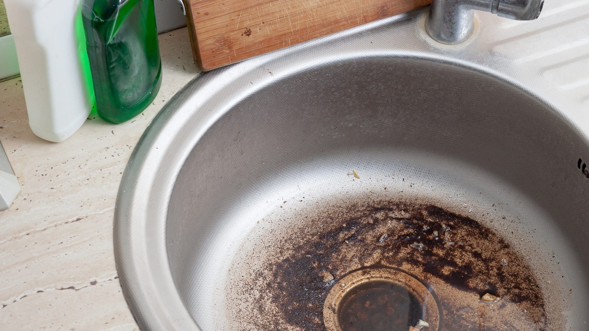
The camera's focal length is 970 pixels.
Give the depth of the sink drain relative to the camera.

911 mm

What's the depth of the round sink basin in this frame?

972 mm

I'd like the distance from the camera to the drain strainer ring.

930 mm

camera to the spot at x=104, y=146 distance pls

822 mm

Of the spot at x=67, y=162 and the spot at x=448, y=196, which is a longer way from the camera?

the spot at x=448, y=196

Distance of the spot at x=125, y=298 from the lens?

740 mm

